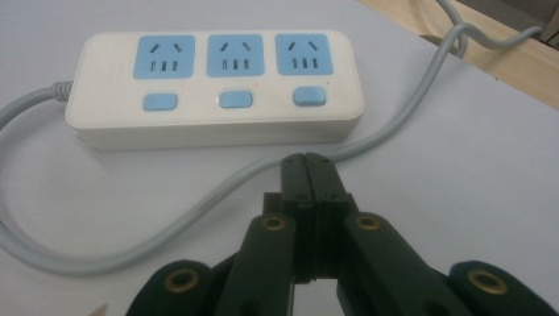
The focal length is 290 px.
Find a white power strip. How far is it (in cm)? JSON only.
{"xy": [215, 84], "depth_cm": 16.6}
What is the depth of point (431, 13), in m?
0.28
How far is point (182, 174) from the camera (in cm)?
17.4
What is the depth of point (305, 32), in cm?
18.9
